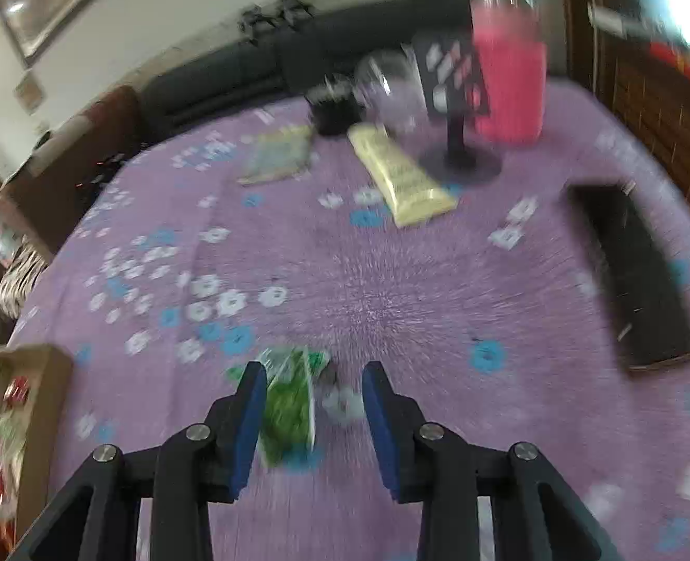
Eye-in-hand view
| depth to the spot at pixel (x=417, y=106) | 32.9cm. |
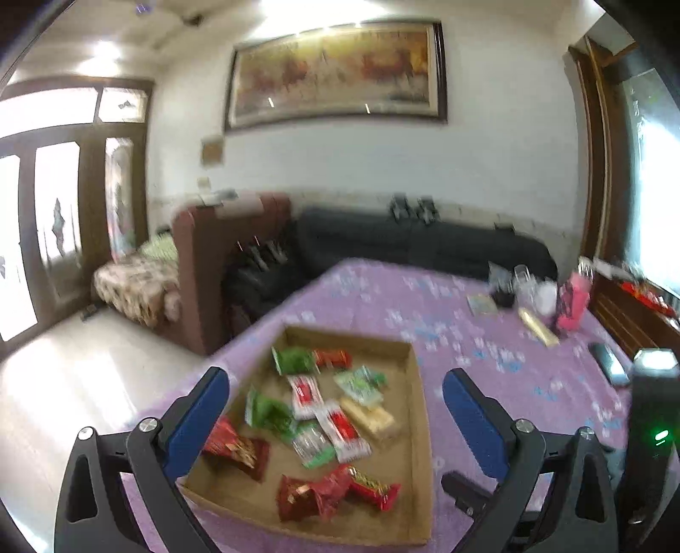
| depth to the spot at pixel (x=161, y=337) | 157.0cm. |
